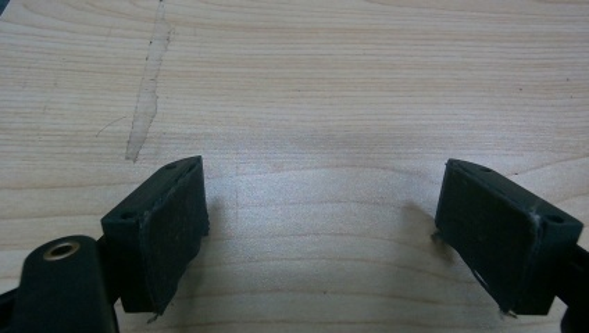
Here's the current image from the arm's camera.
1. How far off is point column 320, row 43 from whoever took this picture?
188 millimetres
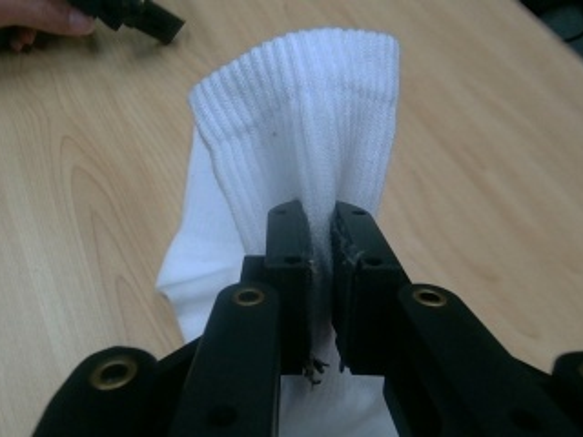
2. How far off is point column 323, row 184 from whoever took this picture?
113 millimetres
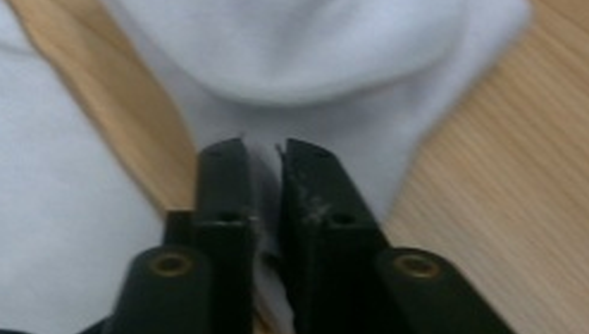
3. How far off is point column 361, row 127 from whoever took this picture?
107 millimetres
